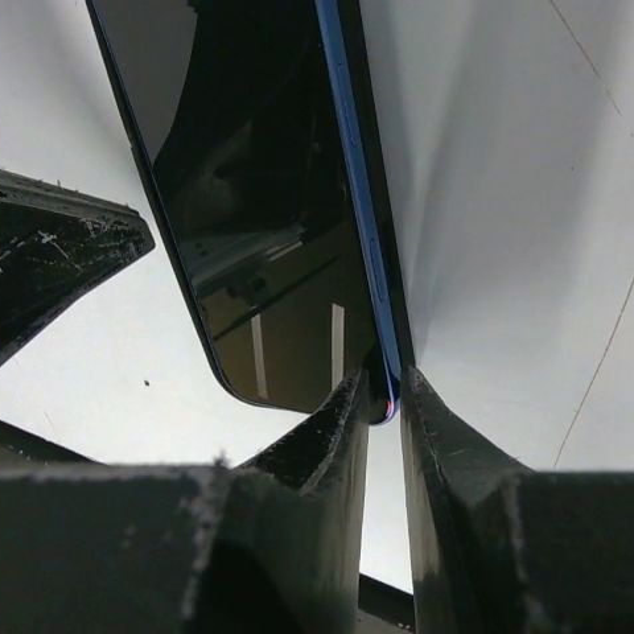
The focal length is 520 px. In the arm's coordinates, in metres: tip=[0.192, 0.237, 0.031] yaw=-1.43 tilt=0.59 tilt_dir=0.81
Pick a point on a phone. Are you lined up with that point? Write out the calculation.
Phone: pixel (245, 95)
Spot straight below the gripper: (393, 354)
Offset right in the image ≈ -0.040 m
Offset up in the image ≈ 0.073 m
Image right, in the arm's axes = (cos(yaw), sin(yaw)) = (cos(-1.43), sin(-1.43)) = (0.140, -0.990)
Image up, in the arm's axes = (-sin(yaw), cos(yaw)) = (0.990, 0.140)
Move = offset right · image right + offset up · image up = -0.040 · (0.140, -0.990) + 0.073 · (0.990, 0.140) = (0.067, 0.050) m
Goal = tip + move = (0.192, 0.237) + (0.067, 0.050) = (0.259, 0.287) m
Distance to move = √(0.067² + 0.050²) = 0.084 m
Lined up (within 0.02 m)? 0.084 ≥ 0.02, so no
